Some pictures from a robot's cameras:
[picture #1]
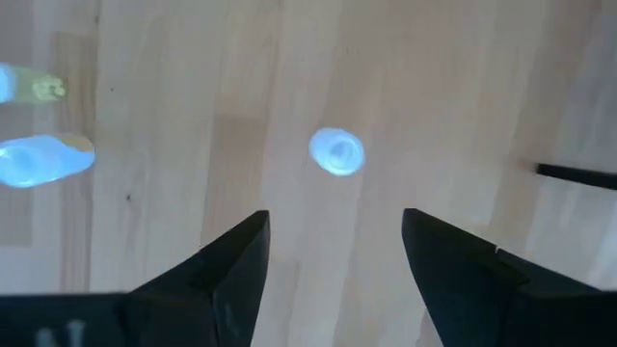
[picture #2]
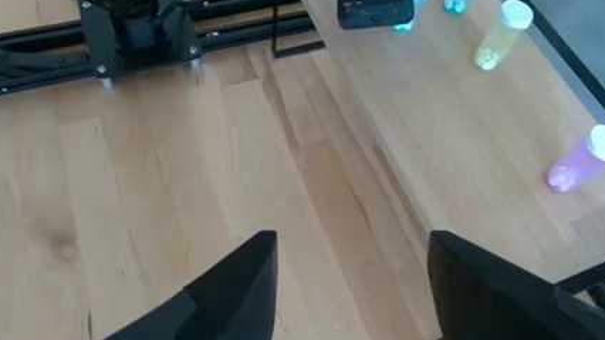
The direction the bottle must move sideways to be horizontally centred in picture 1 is right.
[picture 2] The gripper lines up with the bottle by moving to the right.
